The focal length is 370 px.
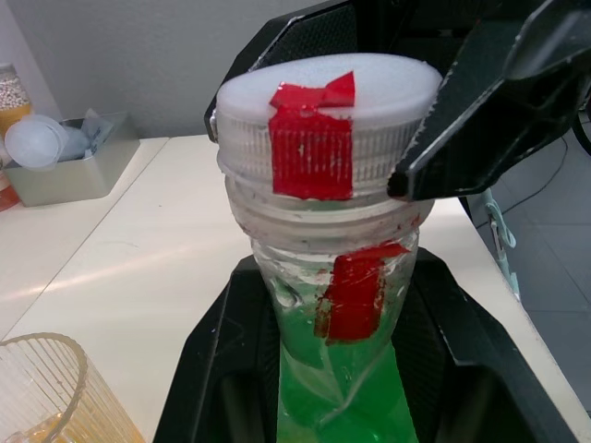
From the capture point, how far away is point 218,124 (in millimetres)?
61

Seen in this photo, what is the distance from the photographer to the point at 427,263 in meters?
0.071

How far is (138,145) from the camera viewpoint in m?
0.595

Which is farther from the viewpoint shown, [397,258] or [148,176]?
[148,176]

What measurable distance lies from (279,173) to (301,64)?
0.083 feet

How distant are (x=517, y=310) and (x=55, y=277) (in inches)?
15.97

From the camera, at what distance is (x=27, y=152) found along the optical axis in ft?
1.335

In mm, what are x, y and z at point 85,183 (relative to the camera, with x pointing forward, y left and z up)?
(451, 261, 47)

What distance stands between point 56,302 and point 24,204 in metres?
0.214

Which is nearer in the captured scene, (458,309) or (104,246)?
(458,309)

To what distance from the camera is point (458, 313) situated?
2.38 inches

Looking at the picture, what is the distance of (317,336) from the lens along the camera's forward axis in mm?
68

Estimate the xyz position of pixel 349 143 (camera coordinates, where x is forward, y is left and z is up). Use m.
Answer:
(0.052, -0.008, 0.011)

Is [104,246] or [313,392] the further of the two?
[104,246]

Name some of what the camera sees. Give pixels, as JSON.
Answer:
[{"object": "ribbed glass", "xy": [36, 392]}]

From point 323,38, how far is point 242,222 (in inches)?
2.01

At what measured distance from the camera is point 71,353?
15.4 centimetres

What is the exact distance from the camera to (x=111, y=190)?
0.484m
